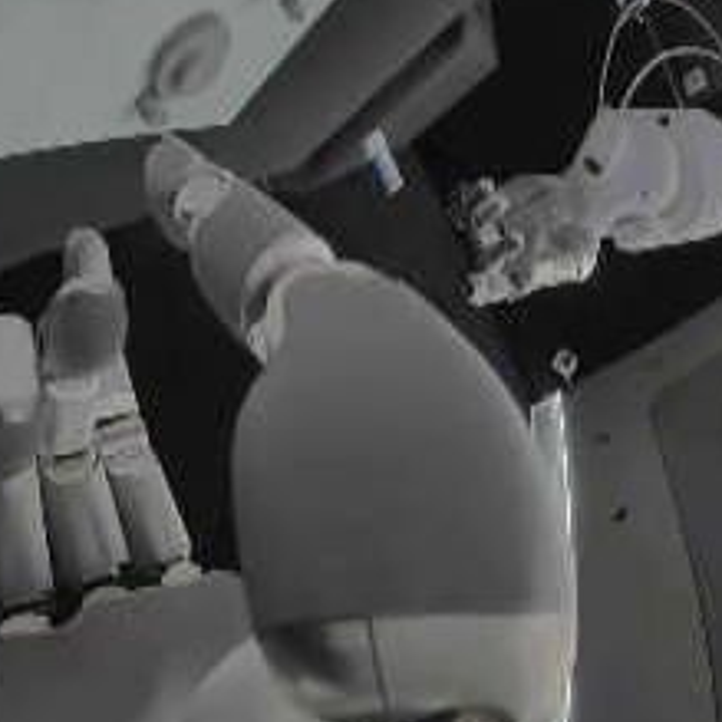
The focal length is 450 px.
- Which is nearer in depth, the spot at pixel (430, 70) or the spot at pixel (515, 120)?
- the spot at pixel (430, 70)
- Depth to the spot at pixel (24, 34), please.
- ~5.1 inches
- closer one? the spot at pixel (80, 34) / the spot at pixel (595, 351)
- the spot at pixel (80, 34)
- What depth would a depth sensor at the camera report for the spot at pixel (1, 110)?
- ~6.1 inches
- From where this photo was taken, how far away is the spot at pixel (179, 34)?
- ~8.8 inches
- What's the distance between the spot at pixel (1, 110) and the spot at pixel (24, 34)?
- ~1.8 inches
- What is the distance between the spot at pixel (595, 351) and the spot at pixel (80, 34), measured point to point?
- ~132.6 inches
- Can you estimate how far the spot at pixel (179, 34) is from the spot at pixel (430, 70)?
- ~37.5 inches
